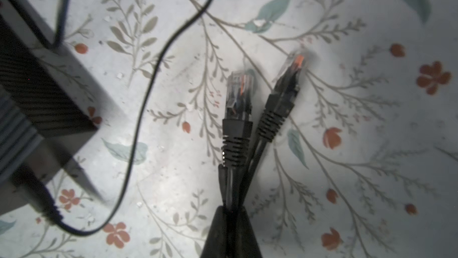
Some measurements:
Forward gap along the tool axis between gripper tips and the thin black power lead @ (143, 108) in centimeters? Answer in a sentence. Projected onto the approach axis, the distance from the fingertips to the thin black power lead @ (143, 108) comes to 3.1 cm.
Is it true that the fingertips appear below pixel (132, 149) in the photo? Yes.
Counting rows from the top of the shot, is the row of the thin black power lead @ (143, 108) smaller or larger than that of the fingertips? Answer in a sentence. The row number is smaller for the thin black power lead @ (143, 108).
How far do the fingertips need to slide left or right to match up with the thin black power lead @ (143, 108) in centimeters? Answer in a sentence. Laterally, the thin black power lead @ (143, 108) lies away from the gripper tips by 5.1 cm to the left.
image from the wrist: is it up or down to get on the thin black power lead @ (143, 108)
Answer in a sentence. For the jaws to point directly at the thin black power lead @ (143, 108), the camera frame direction is up.
